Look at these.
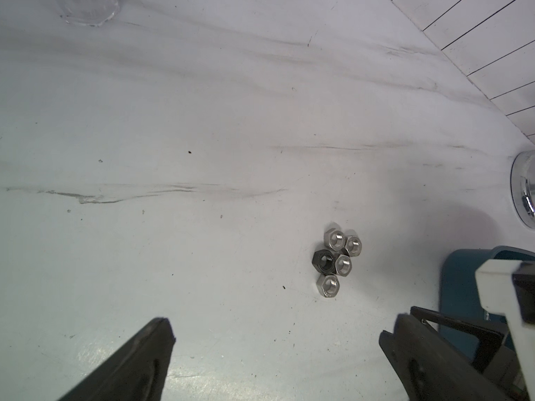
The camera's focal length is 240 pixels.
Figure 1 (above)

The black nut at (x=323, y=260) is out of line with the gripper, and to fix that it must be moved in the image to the left.
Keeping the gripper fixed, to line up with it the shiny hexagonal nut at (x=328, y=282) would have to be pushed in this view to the left.
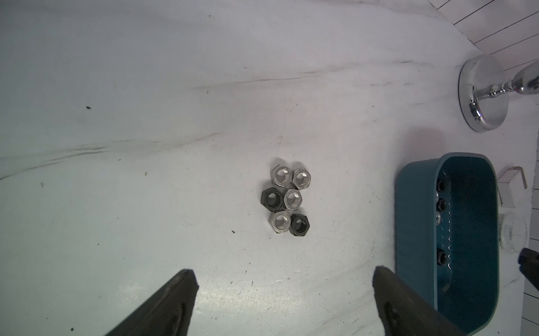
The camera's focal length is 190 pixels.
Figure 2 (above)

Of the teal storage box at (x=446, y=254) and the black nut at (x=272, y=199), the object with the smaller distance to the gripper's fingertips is the black nut.
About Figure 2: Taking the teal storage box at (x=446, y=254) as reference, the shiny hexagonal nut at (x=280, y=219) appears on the left side in the photo.
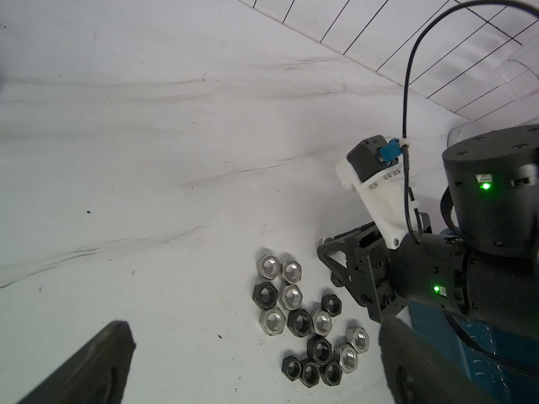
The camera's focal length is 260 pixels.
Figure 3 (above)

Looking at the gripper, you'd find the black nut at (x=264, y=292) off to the right in this shot.
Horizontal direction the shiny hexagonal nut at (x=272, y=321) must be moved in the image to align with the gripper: left.
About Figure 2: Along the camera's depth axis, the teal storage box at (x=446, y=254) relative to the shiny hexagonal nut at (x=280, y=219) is farther.
